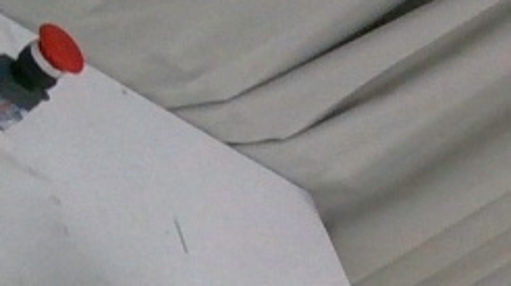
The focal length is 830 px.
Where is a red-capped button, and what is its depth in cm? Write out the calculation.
Position in the image: (61, 50)
Edge pixels: (39, 29), (80, 70)
Size in pixels = sqrt((80 - 39)**2 + (70 - 29)**2) = 58 px
Physical size ~ 3.6 cm
Depth = focal length * physical size / size in pixels = 830 * 3.6 / 58 = 51.5 cm
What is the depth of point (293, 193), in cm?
103.2
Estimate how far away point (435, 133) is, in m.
1.024
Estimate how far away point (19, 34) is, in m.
0.645
